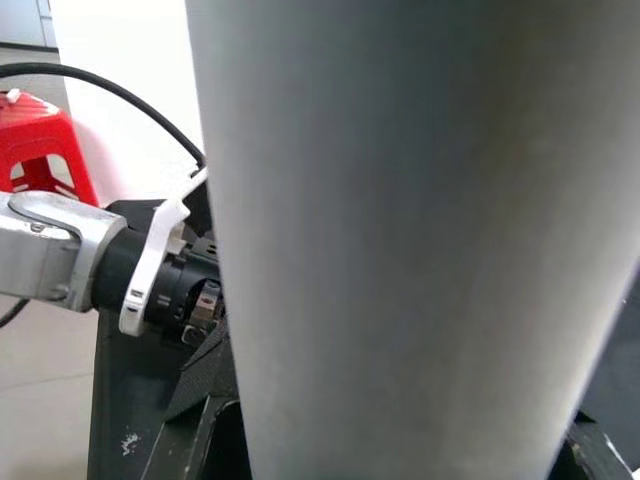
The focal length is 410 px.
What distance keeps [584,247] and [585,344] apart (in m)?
0.016

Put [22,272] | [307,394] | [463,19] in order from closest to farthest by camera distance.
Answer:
[463,19]
[307,394]
[22,272]

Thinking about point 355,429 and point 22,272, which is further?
point 22,272

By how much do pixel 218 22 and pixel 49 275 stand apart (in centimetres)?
21.1

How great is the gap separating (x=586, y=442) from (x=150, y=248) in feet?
0.642

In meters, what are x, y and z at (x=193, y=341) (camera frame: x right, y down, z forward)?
(-0.066, 0.055, 0.211)

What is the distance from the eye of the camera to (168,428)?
0.210 ft

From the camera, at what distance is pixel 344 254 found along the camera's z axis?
46 millimetres

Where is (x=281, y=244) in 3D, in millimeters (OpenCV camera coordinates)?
(-5, 1, 48)

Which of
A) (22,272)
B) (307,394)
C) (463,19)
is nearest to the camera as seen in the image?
(463,19)

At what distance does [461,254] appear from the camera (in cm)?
4.5

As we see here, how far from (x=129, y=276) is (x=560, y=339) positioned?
0.675 feet

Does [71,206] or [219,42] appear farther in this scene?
[71,206]

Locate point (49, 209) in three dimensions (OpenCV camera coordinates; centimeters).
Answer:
(-13.6, -1.3, 20.3)

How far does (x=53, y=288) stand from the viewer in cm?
20.7

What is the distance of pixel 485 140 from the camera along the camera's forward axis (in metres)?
0.040

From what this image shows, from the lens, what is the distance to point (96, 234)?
0.682 ft

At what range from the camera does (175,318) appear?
0.209 m

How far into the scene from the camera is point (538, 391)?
5.5 centimetres

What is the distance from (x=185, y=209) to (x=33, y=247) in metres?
0.075

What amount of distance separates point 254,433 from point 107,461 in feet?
0.616

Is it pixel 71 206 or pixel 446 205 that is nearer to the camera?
pixel 446 205

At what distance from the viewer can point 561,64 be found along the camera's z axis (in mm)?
37
